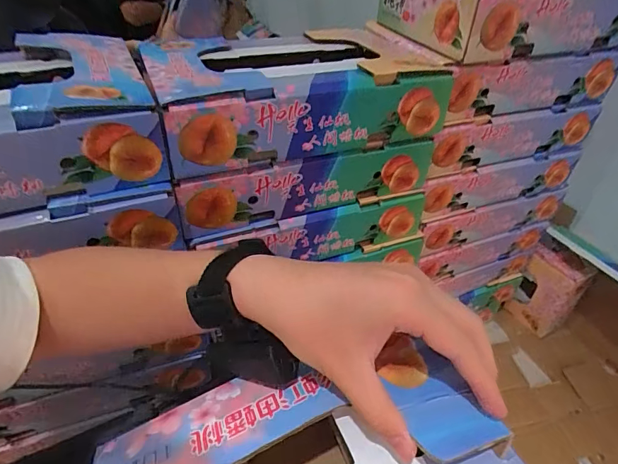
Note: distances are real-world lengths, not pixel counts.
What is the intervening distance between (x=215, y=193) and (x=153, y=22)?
172.0cm

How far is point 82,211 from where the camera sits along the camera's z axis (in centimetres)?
46.1

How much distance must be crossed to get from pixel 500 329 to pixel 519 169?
22.32 inches

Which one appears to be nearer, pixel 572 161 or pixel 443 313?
pixel 443 313

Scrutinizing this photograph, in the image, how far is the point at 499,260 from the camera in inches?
39.70

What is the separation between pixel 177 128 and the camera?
1.531 feet

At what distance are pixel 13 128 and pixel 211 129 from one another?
194 mm

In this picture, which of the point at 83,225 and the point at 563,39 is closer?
the point at 83,225

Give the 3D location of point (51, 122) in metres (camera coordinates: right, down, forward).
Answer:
(-0.262, -0.111, 0.414)

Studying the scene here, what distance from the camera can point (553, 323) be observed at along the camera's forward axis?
3.741ft

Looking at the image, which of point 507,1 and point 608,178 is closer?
point 507,1

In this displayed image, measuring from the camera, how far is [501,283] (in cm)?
108.2

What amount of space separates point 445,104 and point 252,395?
497mm

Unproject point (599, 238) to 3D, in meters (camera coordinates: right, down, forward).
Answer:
(0.817, 0.019, 1.141)

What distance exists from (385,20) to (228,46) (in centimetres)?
31.2

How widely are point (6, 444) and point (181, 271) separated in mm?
588

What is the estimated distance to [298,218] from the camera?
611 mm

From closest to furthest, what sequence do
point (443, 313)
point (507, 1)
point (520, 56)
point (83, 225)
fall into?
1. point (443, 313)
2. point (83, 225)
3. point (507, 1)
4. point (520, 56)

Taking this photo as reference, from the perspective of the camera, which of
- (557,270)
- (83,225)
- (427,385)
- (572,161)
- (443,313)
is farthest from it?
(557,270)

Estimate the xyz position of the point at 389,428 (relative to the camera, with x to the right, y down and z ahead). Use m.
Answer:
(0.047, 0.114, 0.235)

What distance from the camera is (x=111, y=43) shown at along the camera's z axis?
23.34 inches

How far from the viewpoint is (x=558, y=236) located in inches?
41.45

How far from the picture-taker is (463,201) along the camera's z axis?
31.40 inches
